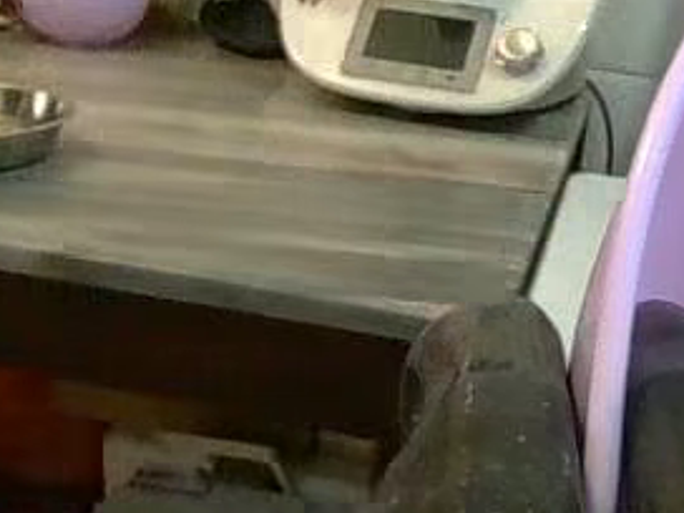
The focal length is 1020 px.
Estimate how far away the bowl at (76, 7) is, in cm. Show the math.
Actual size ≈ 11.6 cm
Edges: (19, 5), (145, 10)
Apparent size = √((145 − 19)² + (10 − 5)²) = 126 px
Distance = focal length × actual size ÷ apparent size = 1020 × 11.6 ÷ 126 = 93.9 cm
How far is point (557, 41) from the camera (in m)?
0.848
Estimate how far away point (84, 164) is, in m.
0.656
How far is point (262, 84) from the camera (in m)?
0.939
